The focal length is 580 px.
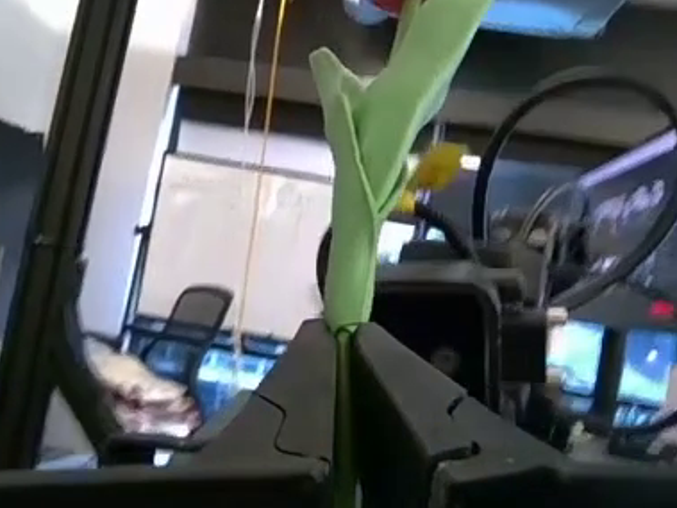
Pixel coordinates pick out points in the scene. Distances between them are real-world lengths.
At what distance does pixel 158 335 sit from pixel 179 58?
1673mm

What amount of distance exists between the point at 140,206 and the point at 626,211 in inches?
105.23

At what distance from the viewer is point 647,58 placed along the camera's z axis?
3.27 metres

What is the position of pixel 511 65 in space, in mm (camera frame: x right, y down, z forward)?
(974, -1069, 3328)

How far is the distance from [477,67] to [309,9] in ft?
3.40

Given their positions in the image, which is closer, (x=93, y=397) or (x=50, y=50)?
(x=93, y=397)

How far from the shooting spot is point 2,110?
9.349ft

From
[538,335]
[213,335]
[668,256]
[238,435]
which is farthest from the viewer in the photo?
[213,335]

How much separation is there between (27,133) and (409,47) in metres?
3.33

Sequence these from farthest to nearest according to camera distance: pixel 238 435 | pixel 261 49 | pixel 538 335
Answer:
pixel 261 49 > pixel 538 335 > pixel 238 435

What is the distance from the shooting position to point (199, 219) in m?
3.06

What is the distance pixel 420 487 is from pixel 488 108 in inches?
136.01

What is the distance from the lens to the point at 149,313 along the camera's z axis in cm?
301.6

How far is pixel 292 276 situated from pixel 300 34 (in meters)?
1.46

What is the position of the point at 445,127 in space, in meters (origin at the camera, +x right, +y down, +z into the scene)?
(0.606, -0.723, 3.354)

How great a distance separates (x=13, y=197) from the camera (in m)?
2.85

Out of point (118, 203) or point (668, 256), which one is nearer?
point (668, 256)

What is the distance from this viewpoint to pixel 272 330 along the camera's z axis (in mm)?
2997

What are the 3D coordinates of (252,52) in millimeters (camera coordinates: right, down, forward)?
(-513, -1194, 3389)

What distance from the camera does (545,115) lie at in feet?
10.78

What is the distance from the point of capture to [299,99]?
334.8cm

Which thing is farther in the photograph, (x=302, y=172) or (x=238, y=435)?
(x=302, y=172)

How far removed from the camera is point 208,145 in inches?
132.27
